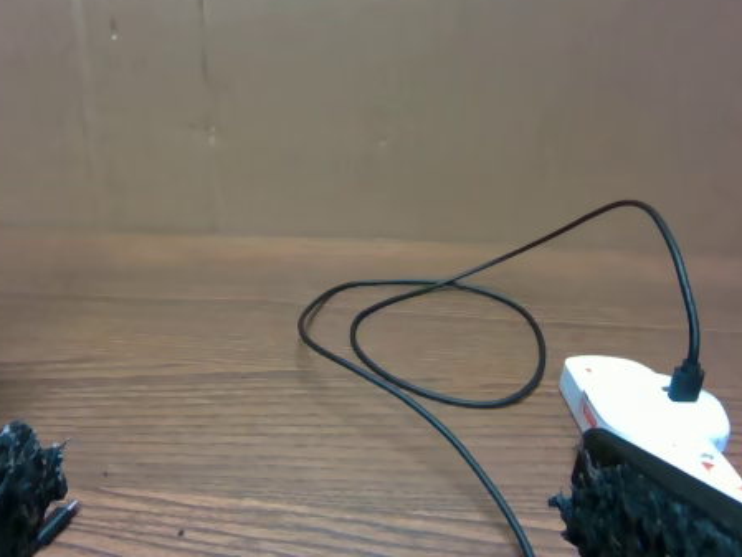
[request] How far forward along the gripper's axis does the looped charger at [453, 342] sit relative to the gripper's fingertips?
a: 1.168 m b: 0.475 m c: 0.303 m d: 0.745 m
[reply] c: 0.303 m
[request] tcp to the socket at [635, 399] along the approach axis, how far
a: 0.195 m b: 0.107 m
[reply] a: 0.195 m
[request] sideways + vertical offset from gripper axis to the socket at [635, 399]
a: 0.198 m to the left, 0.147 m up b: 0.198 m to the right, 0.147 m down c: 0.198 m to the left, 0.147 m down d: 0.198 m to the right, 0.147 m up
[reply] b: 0.198 m to the right, 0.147 m down
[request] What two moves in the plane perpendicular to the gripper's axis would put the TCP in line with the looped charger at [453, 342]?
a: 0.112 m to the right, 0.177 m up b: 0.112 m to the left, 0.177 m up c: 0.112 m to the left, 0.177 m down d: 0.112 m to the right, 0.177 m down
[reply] d: 0.112 m to the right, 0.177 m down
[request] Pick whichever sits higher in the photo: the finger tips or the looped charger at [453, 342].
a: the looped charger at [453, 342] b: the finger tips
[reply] a: the looped charger at [453, 342]
